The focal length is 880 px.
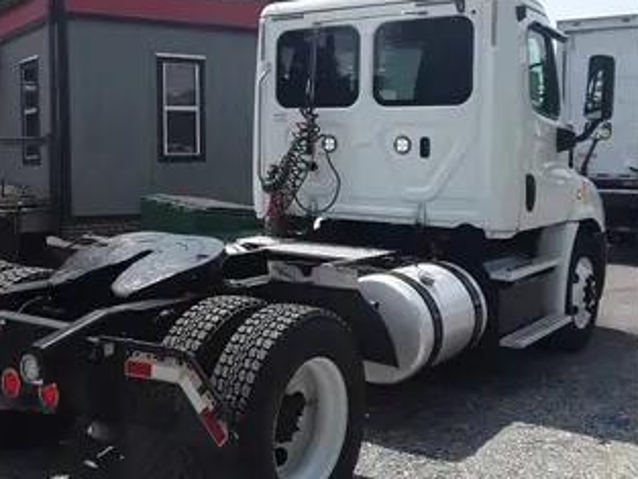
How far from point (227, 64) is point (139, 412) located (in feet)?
27.4

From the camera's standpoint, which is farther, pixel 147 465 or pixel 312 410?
pixel 312 410

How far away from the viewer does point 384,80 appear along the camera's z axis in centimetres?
641

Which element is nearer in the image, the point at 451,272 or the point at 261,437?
the point at 261,437

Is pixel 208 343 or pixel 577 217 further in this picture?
pixel 577 217

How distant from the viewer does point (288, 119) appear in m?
6.85

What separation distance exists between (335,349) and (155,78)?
24.2 ft

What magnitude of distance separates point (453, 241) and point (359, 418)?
8.08ft

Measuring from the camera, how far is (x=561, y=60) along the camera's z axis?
7169mm

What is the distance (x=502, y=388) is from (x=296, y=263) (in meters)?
1.86

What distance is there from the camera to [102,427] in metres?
3.94

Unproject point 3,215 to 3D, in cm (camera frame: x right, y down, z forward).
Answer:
(-349, -27, 949)

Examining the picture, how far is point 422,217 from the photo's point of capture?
6372 millimetres

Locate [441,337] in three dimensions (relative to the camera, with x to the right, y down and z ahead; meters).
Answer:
(0.71, 0.57, 5.31)

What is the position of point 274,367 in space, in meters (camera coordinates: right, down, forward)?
(-0.19, 0.53, 3.69)

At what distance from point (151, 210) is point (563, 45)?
16.0 ft

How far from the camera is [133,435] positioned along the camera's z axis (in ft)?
11.9

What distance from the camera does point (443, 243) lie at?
21.3 ft

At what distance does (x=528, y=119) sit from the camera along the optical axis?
6.39 metres

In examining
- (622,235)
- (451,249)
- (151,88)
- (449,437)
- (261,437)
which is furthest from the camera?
(622,235)

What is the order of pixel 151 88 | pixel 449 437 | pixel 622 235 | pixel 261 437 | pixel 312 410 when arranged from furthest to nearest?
pixel 622 235 > pixel 151 88 > pixel 449 437 > pixel 312 410 > pixel 261 437

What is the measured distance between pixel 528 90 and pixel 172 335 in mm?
3610

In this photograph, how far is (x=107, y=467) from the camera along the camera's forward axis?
4647 millimetres
